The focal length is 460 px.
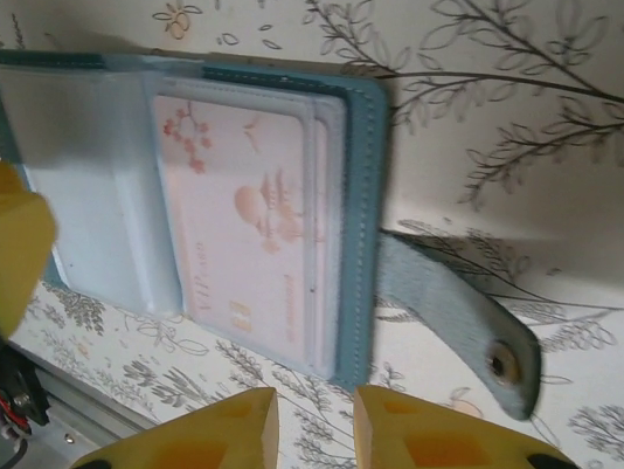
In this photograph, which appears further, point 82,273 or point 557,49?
point 82,273

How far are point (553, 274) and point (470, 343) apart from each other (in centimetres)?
2.7

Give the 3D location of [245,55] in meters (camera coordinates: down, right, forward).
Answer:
(-0.050, -0.018, 0.127)

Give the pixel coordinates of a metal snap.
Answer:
[504, 364]

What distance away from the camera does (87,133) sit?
0.15 m

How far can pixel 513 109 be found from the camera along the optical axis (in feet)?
0.32

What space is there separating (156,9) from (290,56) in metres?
0.05

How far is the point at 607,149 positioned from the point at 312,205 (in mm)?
70

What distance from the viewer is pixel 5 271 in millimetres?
119

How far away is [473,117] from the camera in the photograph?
10.2 centimetres

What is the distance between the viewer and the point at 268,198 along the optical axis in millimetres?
133

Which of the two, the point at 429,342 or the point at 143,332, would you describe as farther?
the point at 143,332

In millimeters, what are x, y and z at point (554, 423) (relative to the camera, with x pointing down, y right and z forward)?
(53, 68, 126)

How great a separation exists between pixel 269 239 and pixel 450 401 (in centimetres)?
7.6

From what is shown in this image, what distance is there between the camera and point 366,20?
0.345ft

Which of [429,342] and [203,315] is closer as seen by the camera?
[429,342]

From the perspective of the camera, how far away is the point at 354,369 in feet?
0.50

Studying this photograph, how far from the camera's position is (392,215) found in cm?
12.5
